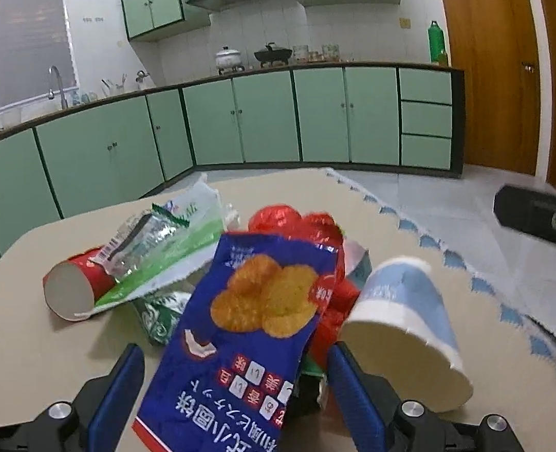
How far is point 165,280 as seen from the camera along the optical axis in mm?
182

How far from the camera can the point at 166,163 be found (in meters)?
2.228

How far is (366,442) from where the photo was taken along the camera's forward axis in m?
0.067

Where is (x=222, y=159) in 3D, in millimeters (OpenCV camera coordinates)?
(-436, -543, 2491)

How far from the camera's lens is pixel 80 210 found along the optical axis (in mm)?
1522

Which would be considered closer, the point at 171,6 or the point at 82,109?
the point at 82,109

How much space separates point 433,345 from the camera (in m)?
0.116

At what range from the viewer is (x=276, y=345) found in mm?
117

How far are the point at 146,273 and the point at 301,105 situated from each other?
2.095 meters

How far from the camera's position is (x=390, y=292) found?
0.460ft

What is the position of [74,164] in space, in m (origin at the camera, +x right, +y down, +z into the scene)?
(-1.100, -0.373, 1.454)

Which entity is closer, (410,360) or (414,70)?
(410,360)

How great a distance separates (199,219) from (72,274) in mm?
118

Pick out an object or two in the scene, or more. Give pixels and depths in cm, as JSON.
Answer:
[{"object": "blue-and-white paper cup", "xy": [405, 319], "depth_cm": 12.3}, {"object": "beige table", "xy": [4, 376], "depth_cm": 15.4}, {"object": "red paper cup", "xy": [71, 285], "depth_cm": 21.1}, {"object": "green-and-white wrapper", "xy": [173, 242], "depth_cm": 24.8}, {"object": "blue chip bag", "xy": [250, 324], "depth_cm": 12.7}]

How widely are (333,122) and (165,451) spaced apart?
86.01 inches

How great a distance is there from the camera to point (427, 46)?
201.8 centimetres

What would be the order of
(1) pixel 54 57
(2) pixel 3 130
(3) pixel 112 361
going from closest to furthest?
1. (3) pixel 112 361
2. (2) pixel 3 130
3. (1) pixel 54 57

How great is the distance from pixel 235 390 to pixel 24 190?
5.344ft
